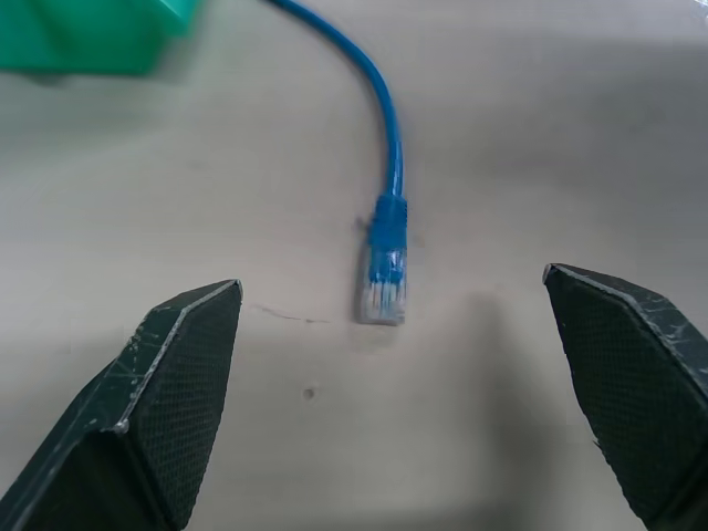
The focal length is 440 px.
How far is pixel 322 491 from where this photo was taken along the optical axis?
8.8 centimetres

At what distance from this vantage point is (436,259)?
0.116m

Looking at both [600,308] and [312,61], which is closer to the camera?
[600,308]

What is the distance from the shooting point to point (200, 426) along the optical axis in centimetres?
7.5

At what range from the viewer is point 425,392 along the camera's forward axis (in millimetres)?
100

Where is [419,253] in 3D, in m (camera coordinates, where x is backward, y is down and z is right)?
(-0.117, -0.004, 0.018)

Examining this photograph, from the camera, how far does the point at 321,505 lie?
8.6 cm

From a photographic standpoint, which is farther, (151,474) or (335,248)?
(335,248)

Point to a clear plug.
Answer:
(382, 292)

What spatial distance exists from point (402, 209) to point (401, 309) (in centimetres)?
2.9

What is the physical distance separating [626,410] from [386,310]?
53 millimetres

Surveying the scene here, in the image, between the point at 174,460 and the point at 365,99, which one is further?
the point at 365,99

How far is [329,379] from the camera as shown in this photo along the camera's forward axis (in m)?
0.101

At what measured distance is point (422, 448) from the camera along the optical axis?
0.307 ft

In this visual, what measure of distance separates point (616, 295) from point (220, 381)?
74 mm

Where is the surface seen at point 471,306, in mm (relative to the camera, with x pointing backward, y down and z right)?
(-109, 10, 29)

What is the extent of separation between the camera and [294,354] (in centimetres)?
10.4

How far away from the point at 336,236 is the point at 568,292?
0.059 metres
